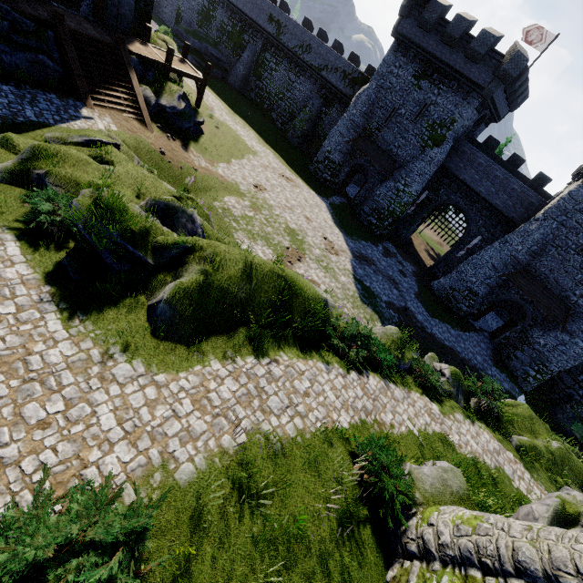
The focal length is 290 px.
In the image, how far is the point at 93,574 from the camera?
3.75m

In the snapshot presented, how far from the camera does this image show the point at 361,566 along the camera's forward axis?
6535mm

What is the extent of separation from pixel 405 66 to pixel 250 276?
28.7 m

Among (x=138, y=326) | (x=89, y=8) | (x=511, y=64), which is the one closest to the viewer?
(x=138, y=326)

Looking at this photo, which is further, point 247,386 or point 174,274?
point 174,274

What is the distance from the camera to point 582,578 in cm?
470

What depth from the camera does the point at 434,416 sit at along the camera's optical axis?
12.5 m

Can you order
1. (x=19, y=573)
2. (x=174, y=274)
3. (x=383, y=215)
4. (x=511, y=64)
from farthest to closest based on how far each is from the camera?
(x=383, y=215), (x=511, y=64), (x=174, y=274), (x=19, y=573)

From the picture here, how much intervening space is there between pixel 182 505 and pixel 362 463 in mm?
4423

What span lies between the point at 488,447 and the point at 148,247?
16.1 meters

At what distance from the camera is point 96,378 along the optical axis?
6.57 metres

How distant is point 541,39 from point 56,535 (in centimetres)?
4431

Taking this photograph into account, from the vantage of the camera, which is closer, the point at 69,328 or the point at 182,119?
the point at 69,328

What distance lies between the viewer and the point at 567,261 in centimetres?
2312

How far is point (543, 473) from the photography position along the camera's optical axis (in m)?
13.9

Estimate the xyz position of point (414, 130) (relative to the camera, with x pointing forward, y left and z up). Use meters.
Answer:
(27.44, -11.62, 15.13)

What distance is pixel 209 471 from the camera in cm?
629

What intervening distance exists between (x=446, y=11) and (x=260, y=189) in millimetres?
21160

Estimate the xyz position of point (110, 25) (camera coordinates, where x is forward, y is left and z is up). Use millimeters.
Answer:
(18219, 11301, 16653)

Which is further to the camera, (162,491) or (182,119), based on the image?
(182,119)

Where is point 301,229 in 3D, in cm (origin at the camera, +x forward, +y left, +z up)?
(2258, -81, 483)

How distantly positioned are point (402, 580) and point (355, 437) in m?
3.01

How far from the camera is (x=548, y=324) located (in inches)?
974
